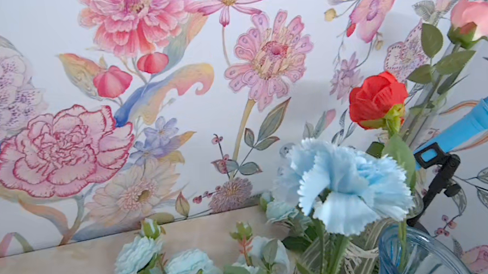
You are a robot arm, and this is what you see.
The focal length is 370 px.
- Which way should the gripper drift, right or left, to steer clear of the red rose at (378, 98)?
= left
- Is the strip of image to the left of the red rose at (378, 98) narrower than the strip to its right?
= no
